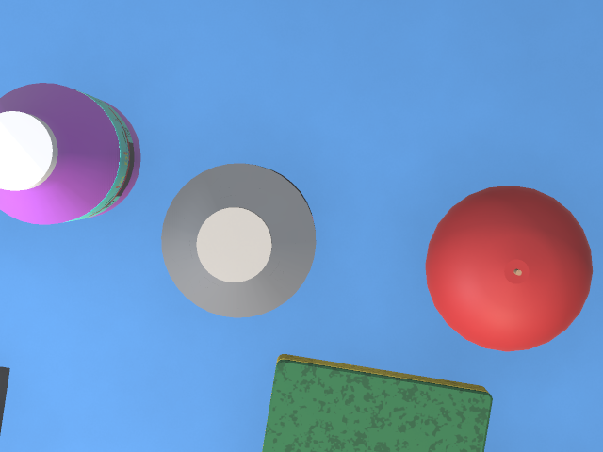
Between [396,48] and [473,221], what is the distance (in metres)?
0.109

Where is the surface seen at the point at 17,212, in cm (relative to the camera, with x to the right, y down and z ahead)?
(-11.9, -0.6, 85.4)

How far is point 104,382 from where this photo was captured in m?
1.004

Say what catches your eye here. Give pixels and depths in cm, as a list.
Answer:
- bottle (63, 154): 80.5 cm

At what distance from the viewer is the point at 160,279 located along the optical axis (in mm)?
1003

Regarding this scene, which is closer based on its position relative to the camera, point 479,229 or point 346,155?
point 479,229

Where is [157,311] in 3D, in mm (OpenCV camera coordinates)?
(-71, 42, 1003)

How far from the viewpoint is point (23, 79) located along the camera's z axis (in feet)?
3.282

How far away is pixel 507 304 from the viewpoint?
3.059 feet

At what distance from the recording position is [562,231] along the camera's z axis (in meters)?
0.940

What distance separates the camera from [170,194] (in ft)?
3.286

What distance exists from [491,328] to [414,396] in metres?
0.055

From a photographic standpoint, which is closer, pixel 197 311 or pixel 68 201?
pixel 68 201

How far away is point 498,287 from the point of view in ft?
3.055

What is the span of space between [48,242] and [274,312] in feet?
0.381

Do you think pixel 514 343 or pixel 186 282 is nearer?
pixel 186 282

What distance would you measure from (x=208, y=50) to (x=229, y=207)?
20.2 centimetres

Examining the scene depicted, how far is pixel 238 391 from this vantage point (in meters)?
1.004
